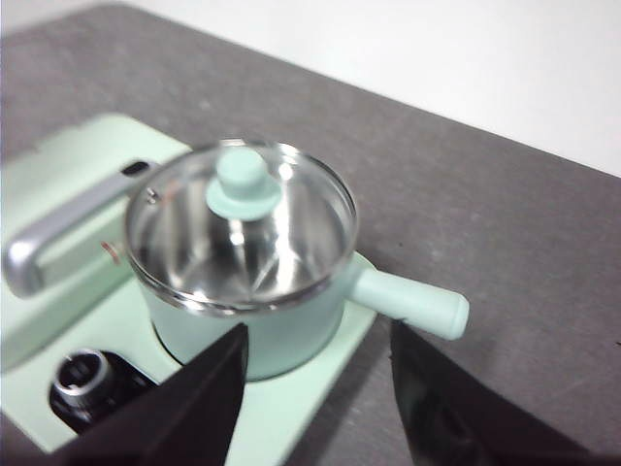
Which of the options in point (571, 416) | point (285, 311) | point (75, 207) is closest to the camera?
point (285, 311)

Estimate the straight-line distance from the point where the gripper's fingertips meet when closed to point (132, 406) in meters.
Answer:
0.055

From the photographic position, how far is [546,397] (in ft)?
1.233

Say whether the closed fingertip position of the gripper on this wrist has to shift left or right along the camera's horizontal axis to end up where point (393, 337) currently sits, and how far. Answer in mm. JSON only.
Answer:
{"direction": "right", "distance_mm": 19}

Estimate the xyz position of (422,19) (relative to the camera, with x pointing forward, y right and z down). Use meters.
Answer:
(0.643, 0.152, -0.309)

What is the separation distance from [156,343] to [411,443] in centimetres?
26.6

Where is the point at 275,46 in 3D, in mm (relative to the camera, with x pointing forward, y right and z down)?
(809, -80, -341)

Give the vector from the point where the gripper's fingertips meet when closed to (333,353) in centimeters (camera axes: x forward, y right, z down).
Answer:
(20.8, 1.0, 6.3)

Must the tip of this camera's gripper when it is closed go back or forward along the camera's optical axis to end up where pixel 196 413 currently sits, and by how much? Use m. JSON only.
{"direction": "back", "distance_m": 0.040}

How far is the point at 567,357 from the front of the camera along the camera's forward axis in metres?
0.405

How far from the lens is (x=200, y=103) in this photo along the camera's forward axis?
0.682 metres

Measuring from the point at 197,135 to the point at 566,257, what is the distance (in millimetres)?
496

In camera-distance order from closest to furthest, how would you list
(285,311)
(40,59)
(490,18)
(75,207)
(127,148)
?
(285,311) → (75,207) → (127,148) → (490,18) → (40,59)

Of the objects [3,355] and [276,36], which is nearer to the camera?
[3,355]

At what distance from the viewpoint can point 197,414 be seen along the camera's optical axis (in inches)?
3.30

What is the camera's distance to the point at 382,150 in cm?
62.4

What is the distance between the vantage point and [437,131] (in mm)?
670

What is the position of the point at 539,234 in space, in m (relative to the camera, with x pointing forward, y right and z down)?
(0.521, 0.261, 0.004)

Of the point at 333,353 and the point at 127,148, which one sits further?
the point at 127,148

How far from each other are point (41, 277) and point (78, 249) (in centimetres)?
3.3

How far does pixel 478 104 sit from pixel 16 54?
0.778 metres

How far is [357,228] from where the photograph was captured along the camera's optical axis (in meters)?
0.296

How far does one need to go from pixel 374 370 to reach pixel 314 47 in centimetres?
58.7

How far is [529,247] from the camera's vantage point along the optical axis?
505mm

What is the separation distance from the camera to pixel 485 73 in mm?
636

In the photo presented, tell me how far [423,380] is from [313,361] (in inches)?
9.57

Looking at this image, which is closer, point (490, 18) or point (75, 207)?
point (75, 207)
